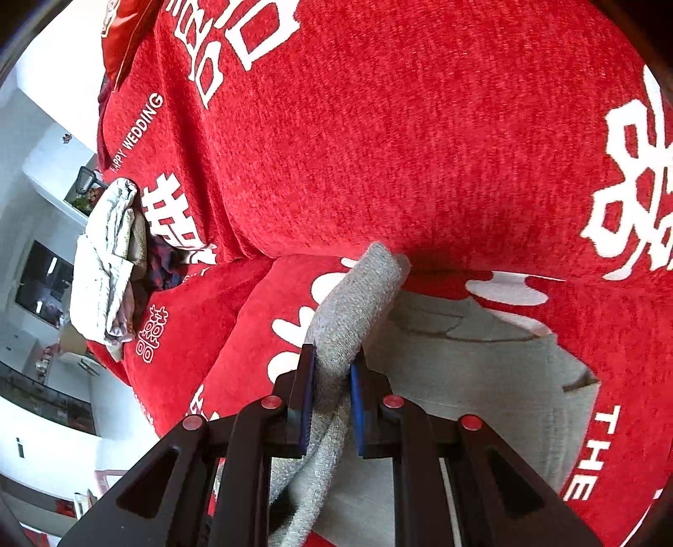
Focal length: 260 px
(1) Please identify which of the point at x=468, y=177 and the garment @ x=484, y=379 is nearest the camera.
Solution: the point at x=468, y=177
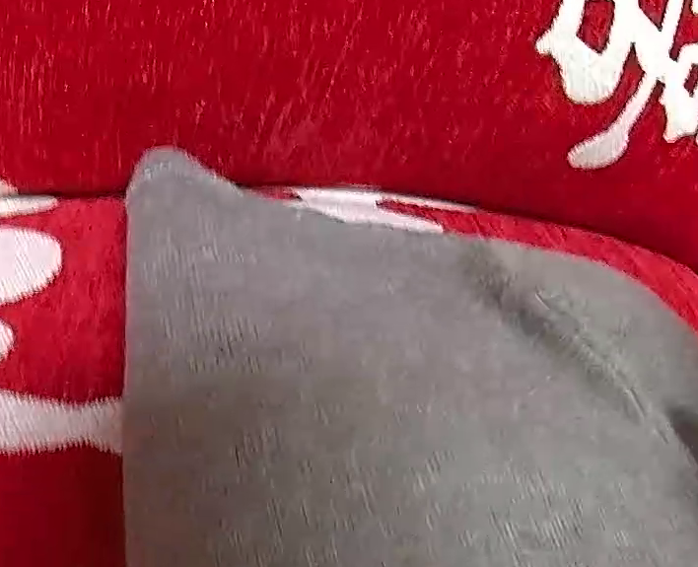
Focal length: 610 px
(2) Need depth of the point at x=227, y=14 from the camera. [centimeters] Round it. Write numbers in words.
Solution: twenty-three centimetres
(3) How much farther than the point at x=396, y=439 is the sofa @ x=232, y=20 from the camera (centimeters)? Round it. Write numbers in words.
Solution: nine centimetres
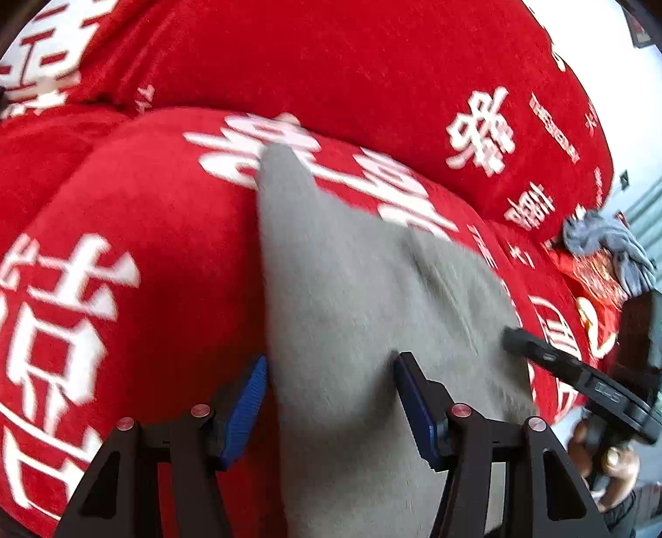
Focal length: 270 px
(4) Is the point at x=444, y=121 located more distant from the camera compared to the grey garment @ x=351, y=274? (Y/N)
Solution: Y
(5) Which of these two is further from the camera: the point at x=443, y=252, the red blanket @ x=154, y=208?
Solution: the point at x=443, y=252
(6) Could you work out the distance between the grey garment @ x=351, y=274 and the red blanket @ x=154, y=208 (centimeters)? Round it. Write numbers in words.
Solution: sixteen centimetres
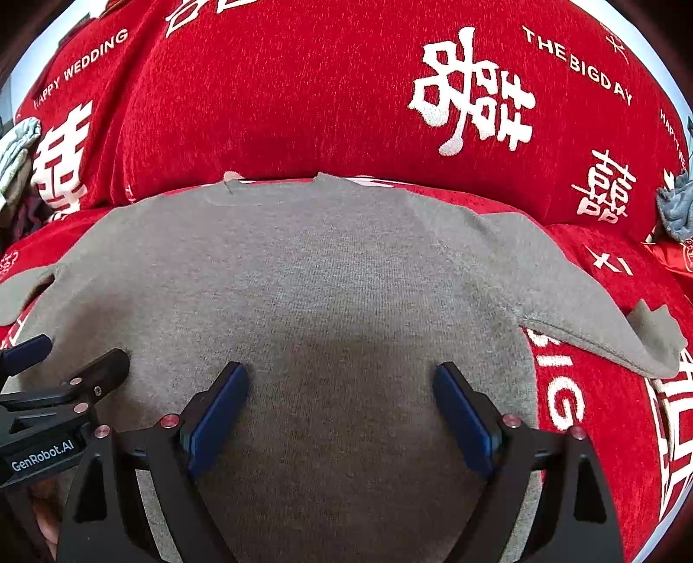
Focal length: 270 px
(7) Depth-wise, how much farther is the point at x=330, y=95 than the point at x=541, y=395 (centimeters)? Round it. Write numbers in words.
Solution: fifteen centimetres
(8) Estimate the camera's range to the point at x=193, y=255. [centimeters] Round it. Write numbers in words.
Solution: eighteen centimetres
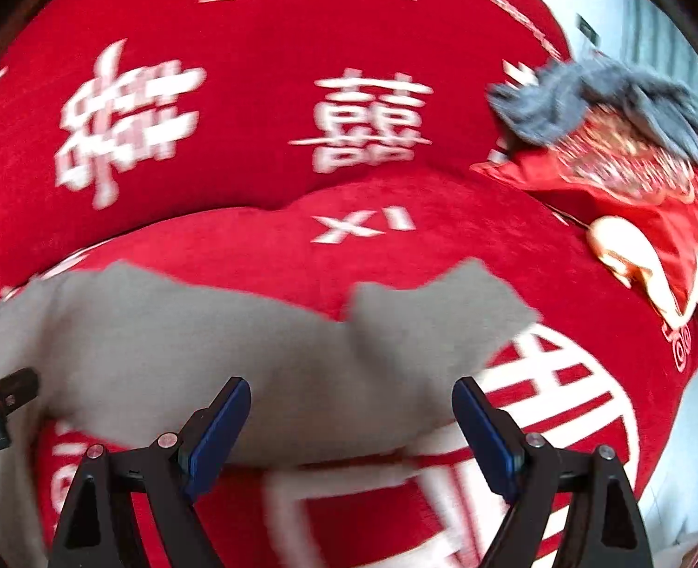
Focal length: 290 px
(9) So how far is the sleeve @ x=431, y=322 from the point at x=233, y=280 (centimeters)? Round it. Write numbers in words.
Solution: sixteen centimetres
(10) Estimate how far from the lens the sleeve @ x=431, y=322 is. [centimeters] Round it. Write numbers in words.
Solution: nineteen centimetres
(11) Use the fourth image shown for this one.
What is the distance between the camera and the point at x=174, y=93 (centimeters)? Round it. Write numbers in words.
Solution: twenty-five centimetres
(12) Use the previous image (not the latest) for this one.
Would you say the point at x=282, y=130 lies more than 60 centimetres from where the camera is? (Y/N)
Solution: N
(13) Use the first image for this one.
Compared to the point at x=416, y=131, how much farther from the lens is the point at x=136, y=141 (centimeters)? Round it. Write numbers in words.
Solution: twenty-four centimetres
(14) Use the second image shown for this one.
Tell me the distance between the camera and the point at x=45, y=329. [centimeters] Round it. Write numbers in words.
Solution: twenty centimetres
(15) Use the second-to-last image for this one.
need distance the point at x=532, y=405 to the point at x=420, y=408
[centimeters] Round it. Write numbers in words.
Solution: five centimetres
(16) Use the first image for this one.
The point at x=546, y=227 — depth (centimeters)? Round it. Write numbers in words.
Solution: fifteen centimetres
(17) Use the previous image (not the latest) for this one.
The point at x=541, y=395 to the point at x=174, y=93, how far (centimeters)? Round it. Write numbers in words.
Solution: fifty-one centimetres
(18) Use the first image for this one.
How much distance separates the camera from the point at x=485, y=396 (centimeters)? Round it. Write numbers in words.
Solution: nineteen centimetres
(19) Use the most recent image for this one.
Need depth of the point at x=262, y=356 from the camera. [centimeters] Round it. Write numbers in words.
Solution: seventeen centimetres
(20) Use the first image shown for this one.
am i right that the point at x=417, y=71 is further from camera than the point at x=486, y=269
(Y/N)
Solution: N
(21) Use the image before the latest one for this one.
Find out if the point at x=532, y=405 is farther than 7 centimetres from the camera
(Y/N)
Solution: Y
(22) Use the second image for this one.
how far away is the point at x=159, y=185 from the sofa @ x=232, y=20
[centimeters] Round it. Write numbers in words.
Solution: eight centimetres
